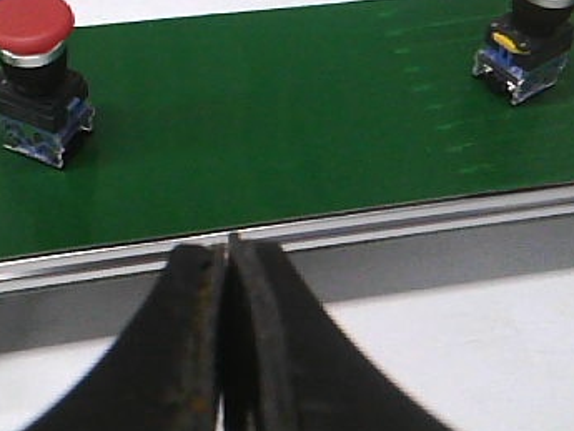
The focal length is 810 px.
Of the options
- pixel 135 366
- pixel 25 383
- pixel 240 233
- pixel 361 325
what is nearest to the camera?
pixel 135 366

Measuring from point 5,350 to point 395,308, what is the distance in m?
0.190

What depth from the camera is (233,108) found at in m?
0.401

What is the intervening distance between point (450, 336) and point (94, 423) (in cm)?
35.9

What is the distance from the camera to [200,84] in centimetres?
41.0

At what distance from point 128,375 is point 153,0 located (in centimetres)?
51.2

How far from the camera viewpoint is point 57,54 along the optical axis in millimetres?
325

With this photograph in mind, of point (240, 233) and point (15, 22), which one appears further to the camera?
point (240, 233)

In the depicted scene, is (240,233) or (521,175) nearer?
(240,233)

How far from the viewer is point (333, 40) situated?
1.439ft

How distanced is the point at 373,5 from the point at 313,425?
16.15 inches

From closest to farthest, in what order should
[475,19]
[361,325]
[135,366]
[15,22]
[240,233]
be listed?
1. [135,366]
2. [15,22]
3. [240,233]
4. [361,325]
5. [475,19]

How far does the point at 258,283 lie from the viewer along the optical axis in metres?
0.105

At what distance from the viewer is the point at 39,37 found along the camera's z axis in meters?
0.311

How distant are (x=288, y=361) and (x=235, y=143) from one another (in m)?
0.306

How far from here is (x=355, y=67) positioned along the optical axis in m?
0.427

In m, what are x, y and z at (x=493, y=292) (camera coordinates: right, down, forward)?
(0.104, 0.038, 0.434)

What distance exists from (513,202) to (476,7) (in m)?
0.137

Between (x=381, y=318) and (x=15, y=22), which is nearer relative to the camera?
(x=15, y=22)

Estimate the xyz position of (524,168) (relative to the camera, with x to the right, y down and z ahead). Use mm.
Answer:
(110, -22, 391)

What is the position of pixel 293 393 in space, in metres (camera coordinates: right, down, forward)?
(0.001, 0.017, 0.080)

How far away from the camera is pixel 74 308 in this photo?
15.97 inches

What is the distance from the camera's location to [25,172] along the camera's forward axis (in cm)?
36.5
